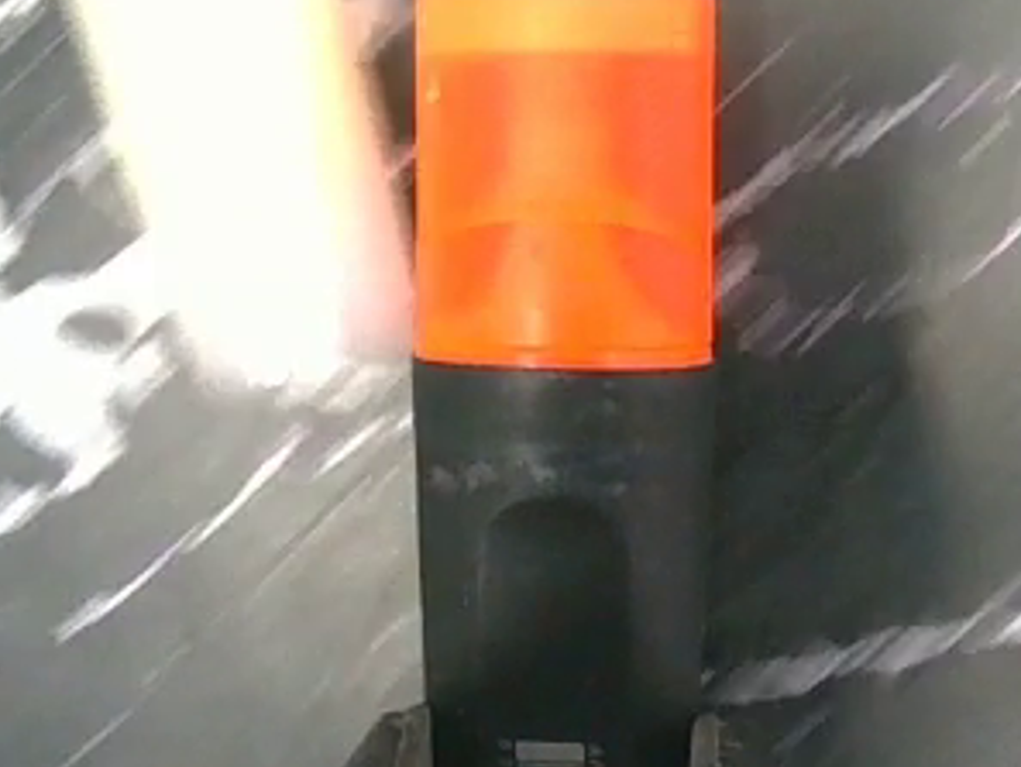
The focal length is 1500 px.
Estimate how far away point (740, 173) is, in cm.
14.2
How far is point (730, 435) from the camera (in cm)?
14.9
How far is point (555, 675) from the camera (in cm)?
13.2
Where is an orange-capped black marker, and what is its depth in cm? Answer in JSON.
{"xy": [558, 60], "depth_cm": 11.9}
